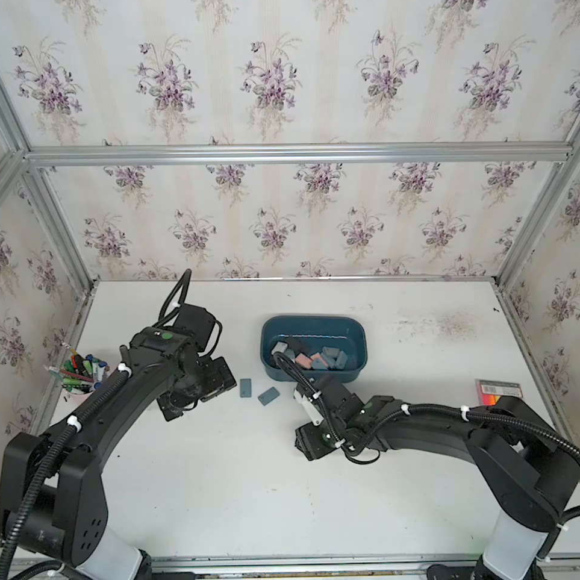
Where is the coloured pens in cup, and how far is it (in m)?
(76, 371), 0.898 m
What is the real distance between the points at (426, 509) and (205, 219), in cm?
82.8
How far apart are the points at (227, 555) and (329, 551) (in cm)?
18.1
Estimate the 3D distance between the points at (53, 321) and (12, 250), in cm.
21.9
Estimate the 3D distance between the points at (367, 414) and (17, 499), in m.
0.468
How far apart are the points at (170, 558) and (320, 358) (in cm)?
51.0
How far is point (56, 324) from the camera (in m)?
1.116
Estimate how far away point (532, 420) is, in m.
0.508
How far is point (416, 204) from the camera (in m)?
1.104
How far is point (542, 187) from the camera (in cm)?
104.4
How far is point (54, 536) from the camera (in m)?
0.437
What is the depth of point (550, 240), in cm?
107.7
